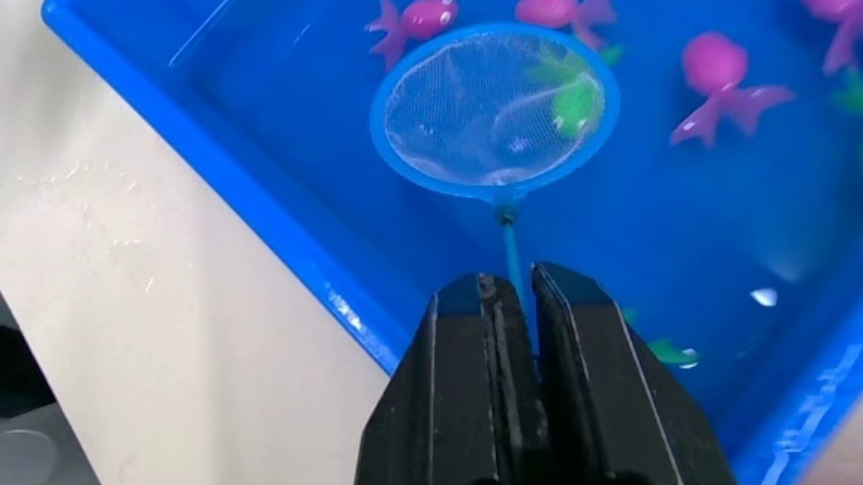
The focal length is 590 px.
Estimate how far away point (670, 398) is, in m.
0.064
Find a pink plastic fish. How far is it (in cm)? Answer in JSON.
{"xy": [713, 60], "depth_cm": 19.0}
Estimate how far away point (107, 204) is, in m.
0.299
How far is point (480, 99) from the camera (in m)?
0.183
